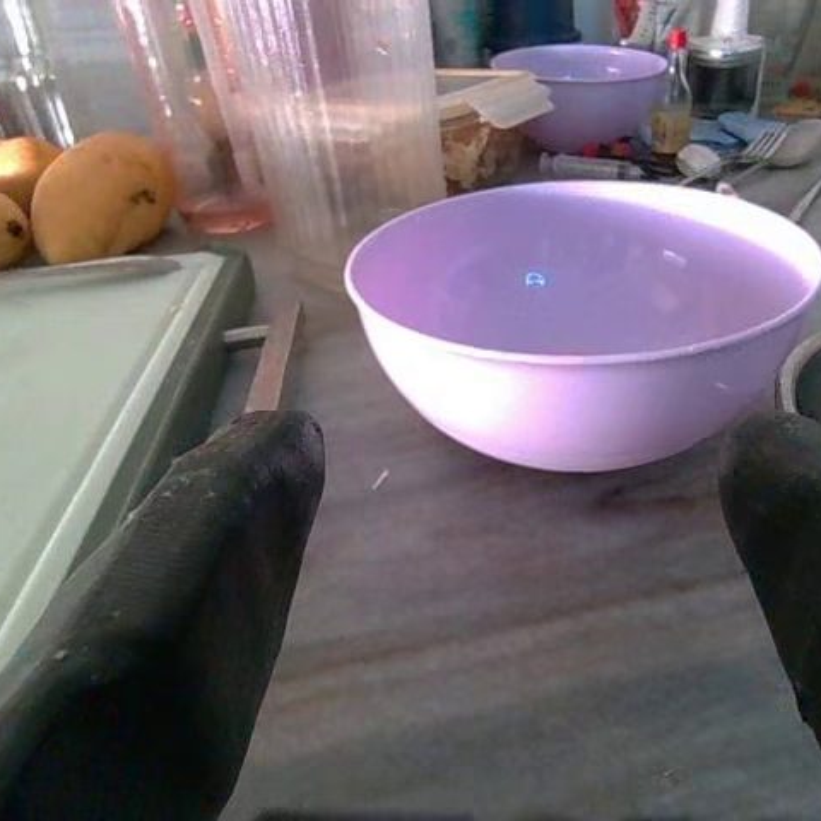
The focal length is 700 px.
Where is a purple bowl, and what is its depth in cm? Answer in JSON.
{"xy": [570, 325], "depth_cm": 25.7}
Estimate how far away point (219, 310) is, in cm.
30.0
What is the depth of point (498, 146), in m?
0.448
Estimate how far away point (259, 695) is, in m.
0.078
